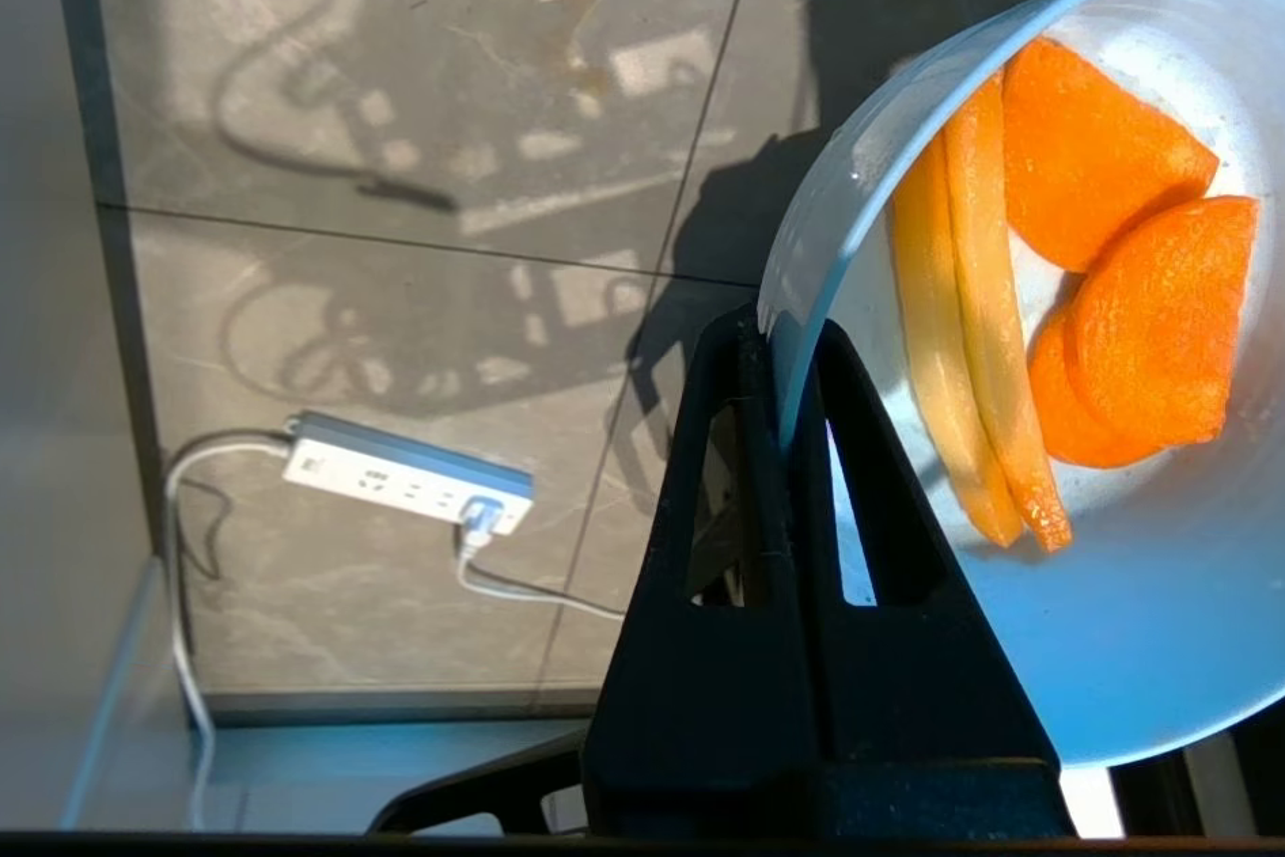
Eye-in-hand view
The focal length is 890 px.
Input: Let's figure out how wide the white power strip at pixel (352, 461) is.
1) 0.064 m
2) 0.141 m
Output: 1
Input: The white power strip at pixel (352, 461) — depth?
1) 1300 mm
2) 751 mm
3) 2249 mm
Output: 2
